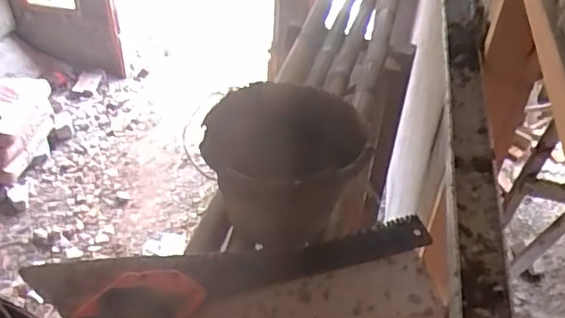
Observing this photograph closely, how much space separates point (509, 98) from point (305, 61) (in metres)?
0.621

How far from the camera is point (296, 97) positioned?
3.297 ft

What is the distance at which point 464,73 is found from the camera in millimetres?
1117

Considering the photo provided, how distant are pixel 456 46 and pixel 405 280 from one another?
1.866 ft

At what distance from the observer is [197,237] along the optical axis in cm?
101.8

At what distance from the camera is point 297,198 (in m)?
0.887

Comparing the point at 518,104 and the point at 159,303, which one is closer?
the point at 159,303

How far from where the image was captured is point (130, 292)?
763mm

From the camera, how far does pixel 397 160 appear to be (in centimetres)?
264.7

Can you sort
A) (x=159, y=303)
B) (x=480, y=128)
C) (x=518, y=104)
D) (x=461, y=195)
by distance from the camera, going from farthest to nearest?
1. (x=518, y=104)
2. (x=480, y=128)
3. (x=461, y=195)
4. (x=159, y=303)

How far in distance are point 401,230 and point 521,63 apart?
424 mm

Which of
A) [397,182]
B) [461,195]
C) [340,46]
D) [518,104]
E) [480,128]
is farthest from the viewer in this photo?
[397,182]

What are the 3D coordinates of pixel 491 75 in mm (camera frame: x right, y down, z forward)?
(418, -166, 1128)

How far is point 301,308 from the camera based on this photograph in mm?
824

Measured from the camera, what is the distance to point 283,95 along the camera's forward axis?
1.008 m

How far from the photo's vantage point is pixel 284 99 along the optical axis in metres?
0.998

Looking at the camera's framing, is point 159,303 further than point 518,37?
No

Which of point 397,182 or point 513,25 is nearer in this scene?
point 513,25

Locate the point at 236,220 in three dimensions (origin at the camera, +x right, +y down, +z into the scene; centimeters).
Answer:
(-8.2, 10.8, 99.5)

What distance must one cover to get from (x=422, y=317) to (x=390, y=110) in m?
0.965

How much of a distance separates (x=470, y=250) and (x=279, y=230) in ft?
1.049

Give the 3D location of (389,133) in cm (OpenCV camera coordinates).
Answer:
(33.9, -8.2, 179.0)
